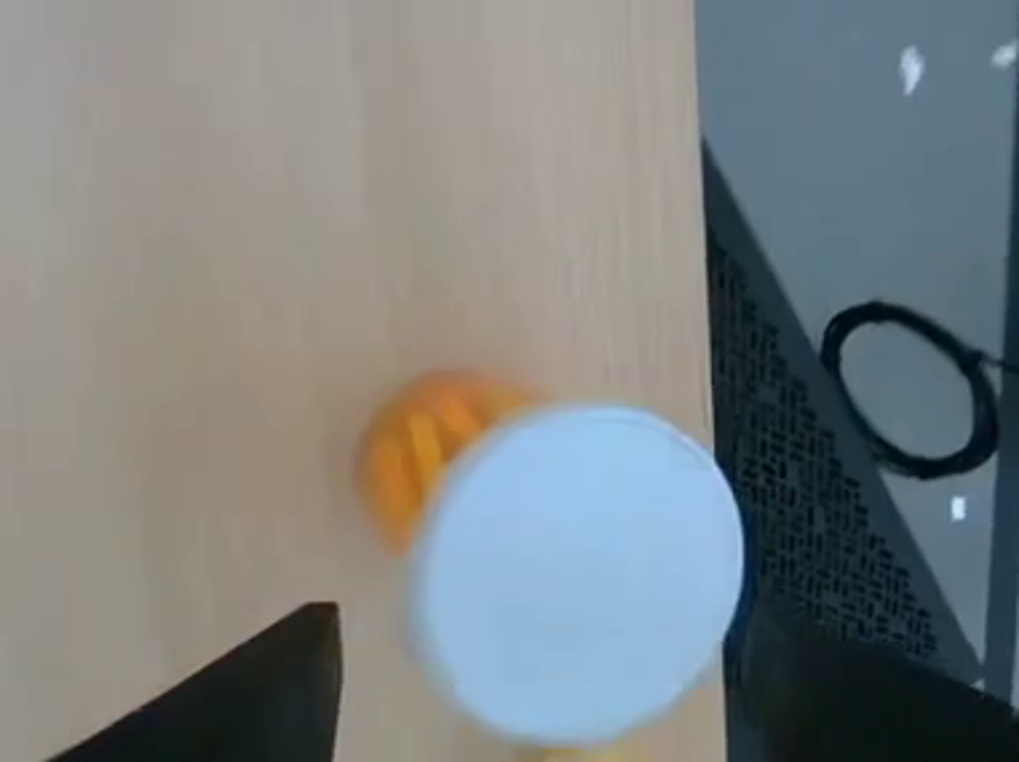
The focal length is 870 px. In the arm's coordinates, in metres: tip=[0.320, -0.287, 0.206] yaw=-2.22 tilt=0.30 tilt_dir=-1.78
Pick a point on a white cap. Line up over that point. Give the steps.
White cap: pixel (581, 546)
Where the gripper would land: (542, 631)
Gap right in the picture ~ 0.004 m
Gap up in the picture ~ 0.011 m
Picture right, in the arm's axes = (cos(yaw), sin(yaw)) = (cos(-2.22), sin(-2.22)) = (-0.605, -0.797)
Picture up, in the arm's axes = (-sin(yaw), cos(yaw)) = (0.797, -0.605)
Move = gap right * picture right + gap up * picture up = 0.004 * (-0.605, -0.797) + 0.011 * (0.797, -0.605) = (0.006, -0.010) m
Goal = tip + move = (0.320, -0.287) + (0.006, -0.010) = (0.326, -0.297) m
Distance to move = sqrt(0.006**2 + (-0.010)**2) = 0.012 m
Lined up before moving (within 0.02 m)? 0.012 < 0.02, so yes
